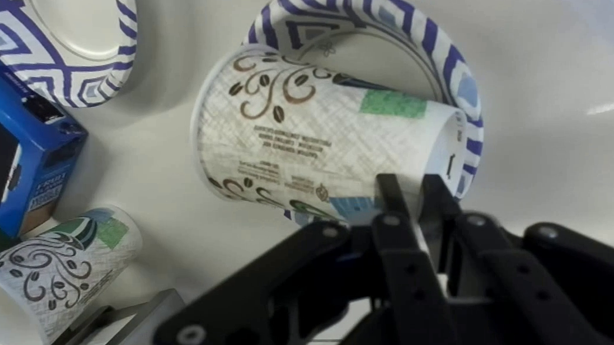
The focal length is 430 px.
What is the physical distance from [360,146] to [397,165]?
0.017 metres

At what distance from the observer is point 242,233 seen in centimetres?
35.9

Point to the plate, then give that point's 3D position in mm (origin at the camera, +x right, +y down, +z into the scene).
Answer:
(469, 95), at (69, -32, 177)

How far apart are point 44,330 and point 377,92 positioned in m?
0.298

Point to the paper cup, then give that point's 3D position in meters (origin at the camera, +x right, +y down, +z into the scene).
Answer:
[314, 130], at (0.003, -0.018, 0.179)

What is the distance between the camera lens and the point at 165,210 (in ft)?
1.261

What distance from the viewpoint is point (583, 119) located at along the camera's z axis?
8.46 inches

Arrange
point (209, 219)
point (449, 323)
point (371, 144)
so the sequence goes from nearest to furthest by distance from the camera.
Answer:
point (449, 323)
point (371, 144)
point (209, 219)

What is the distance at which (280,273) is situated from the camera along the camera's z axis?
0.103 metres

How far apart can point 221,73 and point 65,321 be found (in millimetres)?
254

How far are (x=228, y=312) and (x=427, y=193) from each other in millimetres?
87

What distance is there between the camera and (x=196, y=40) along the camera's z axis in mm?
289

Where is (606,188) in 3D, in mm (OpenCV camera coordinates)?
(162, 9, 225)

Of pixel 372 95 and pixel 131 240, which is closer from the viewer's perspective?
pixel 372 95

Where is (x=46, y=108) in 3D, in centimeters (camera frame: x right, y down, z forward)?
(-21.4, -5.3, 36.4)

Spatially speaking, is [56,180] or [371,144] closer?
[371,144]

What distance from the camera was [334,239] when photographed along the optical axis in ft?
0.383

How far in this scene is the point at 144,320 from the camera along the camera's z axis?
1.318 ft

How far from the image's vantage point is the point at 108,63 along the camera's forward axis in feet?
1.064
